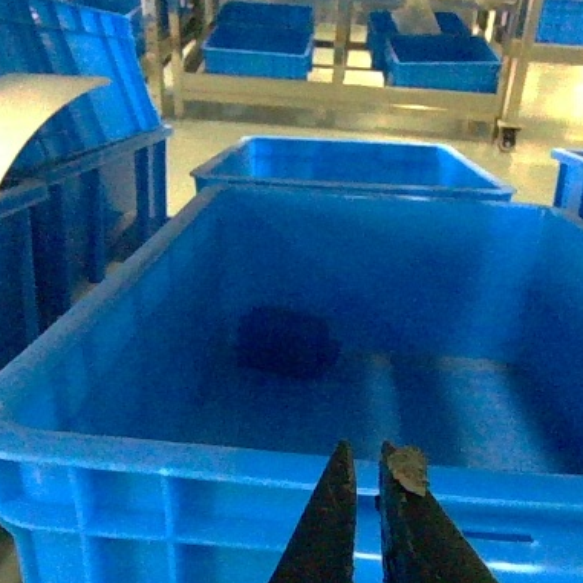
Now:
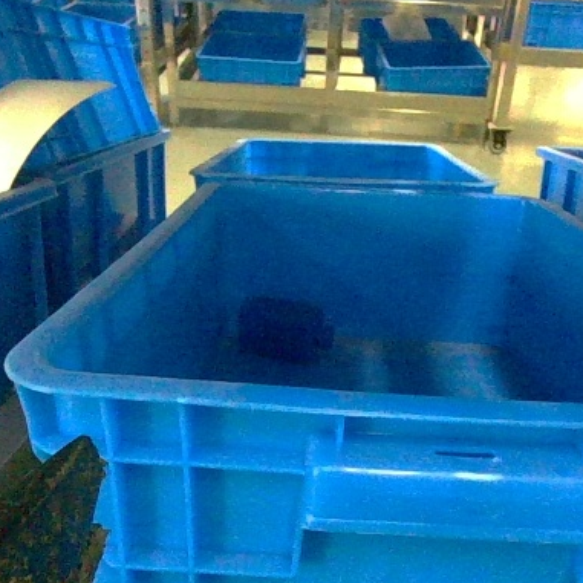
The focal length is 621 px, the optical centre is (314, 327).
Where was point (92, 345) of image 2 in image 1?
[69, 382]
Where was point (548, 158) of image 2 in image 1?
[564, 161]
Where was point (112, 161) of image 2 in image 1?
[110, 159]
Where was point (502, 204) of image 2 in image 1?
[520, 213]
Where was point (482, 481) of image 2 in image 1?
[521, 573]
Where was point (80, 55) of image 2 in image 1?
[77, 48]
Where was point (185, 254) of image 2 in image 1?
[182, 266]
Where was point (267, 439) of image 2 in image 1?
[265, 512]
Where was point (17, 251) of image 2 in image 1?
[4, 257]
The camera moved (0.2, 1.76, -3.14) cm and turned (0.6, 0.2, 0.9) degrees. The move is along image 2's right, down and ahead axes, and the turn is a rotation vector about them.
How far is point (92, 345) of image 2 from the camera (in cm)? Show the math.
In image 1: (69, 382)
Lens distortion: small
Without the rotation = (69, 382) rotated by (-0.6, -0.2, -0.9) degrees = (67, 393)
Parallax in y = 393 − 345 = 48 px
Pixels from centre = 393 − 327 = 66 px
Depth = (focal length × move down − pixels from centre × move ahead) / parallax = (621 × 1.76 − 66 × (-3.14)) / 48 = (1092.96 − (-207.24)) / 48 = 1300.2 / 48 = 27.1 cm
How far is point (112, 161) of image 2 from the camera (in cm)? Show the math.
In image 1: (110, 159)
Lens distortion: small
Without the rotation = (110, 159) rotated by (-0.6, -0.2, -0.9) degrees = (106, 169)
Parallax in y = 169 − 161 = 8 px, too small to triangulate
Depth by eye ≈ 73.7 cm
